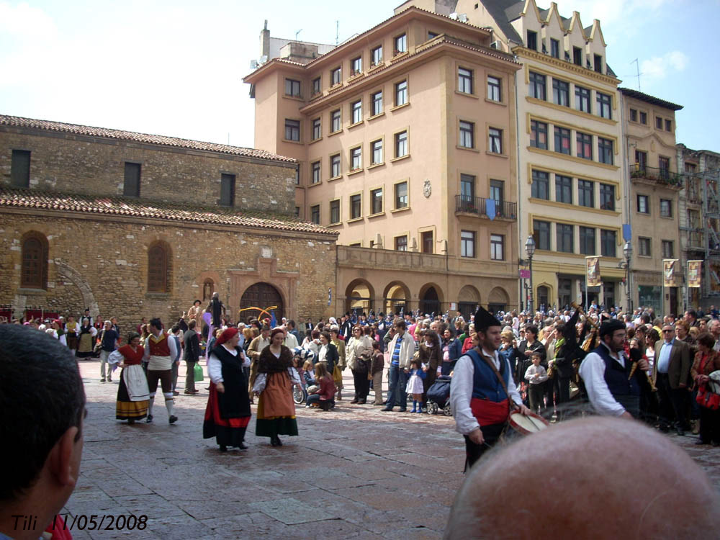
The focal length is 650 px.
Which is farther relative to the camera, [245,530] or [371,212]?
[371,212]

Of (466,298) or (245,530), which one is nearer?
(245,530)

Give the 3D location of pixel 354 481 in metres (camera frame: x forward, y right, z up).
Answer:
(7.36, -0.06, -2.38)

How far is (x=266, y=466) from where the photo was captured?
8.23m

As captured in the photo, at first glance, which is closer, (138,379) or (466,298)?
(138,379)

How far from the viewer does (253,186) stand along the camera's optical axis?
3534cm

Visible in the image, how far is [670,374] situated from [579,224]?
105 ft

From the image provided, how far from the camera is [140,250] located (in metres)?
28.7

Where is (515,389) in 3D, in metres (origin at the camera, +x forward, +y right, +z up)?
(5.88, 1.40, -1.07)

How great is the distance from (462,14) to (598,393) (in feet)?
132

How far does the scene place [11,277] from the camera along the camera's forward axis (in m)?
26.4

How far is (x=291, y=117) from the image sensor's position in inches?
1766

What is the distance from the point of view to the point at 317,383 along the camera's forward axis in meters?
15.3

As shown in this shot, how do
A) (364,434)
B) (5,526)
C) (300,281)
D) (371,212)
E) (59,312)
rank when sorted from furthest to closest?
(371,212) > (300,281) > (59,312) > (364,434) > (5,526)

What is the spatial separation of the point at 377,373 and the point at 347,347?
1.36m

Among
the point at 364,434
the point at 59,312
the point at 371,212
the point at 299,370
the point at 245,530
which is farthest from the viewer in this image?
the point at 371,212

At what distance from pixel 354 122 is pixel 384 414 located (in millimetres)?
30214

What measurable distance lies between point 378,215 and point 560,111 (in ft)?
44.6

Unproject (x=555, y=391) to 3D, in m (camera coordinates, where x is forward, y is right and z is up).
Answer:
(11.88, 3.56, -2.21)

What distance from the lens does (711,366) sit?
975cm

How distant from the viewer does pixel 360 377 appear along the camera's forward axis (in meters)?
15.6

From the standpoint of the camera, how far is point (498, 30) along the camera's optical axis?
39.8 metres

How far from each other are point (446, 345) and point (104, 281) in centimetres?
1806
